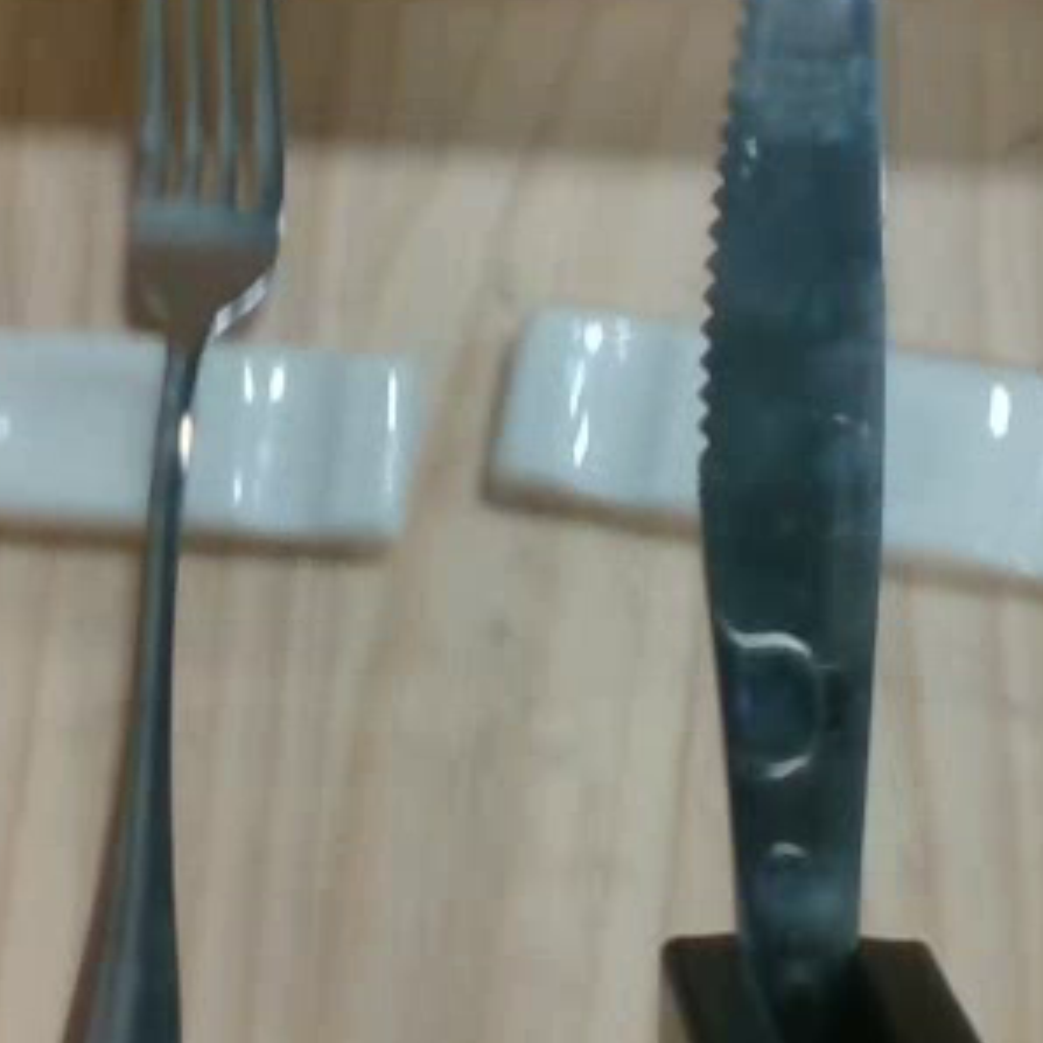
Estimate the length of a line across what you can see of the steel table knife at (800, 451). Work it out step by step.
True size ≈ 1.5 cm
Opposite edges: (701, 451), (883, 451)
Size in pixels = 883 - 701 = 182 px
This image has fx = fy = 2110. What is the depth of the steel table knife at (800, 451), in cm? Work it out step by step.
Distance = focal length · true size / size in pixels = 2110 · 1.5 / 182 = 17.4 cm
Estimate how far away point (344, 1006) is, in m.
0.37
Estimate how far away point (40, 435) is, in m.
0.39
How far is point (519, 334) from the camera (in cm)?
38.7
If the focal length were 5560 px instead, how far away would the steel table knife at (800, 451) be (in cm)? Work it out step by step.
Distance = focal length · true size / size in pixels = 5560 · 1.5 / 182 = 45.8 cm
